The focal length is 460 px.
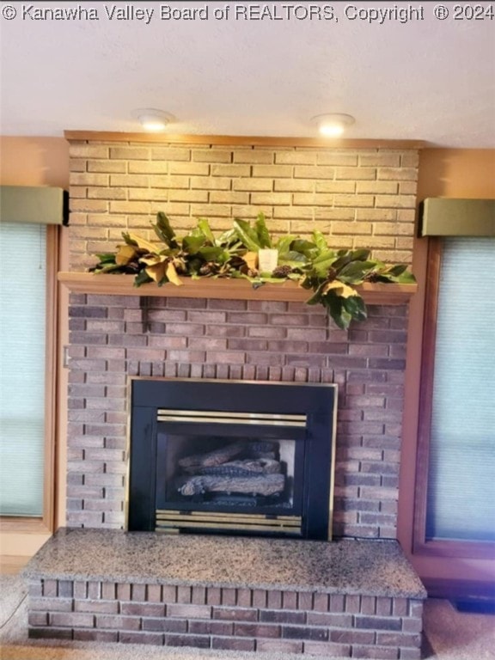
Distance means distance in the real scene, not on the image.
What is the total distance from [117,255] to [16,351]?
917mm

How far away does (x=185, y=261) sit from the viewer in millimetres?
1973

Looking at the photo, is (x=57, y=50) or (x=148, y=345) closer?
(x=57, y=50)

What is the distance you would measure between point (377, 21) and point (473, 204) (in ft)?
3.96

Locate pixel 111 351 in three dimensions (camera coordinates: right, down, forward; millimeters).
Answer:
(-671, 108, 2260)

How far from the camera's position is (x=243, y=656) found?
1.86m

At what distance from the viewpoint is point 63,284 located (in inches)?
84.7

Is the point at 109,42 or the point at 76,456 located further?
the point at 76,456

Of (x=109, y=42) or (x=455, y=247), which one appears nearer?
(x=109, y=42)

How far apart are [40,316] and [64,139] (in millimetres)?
917

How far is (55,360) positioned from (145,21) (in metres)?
1.67

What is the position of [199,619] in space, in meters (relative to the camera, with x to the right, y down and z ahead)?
(-0.20, 1.21, 1.92)

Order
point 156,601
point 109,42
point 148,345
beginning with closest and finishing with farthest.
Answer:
point 109,42
point 156,601
point 148,345

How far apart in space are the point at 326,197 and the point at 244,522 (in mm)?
1634

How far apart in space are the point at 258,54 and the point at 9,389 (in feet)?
6.67

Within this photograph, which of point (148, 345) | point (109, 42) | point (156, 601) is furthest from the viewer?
point (148, 345)

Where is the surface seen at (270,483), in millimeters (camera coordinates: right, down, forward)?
(113, 760, 2273)

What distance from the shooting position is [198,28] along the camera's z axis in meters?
1.32

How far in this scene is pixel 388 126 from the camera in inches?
79.0

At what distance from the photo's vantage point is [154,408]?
2232mm

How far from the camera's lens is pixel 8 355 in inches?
96.0

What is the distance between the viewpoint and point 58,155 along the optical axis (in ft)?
7.70

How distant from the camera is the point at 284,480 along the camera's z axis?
2279 mm
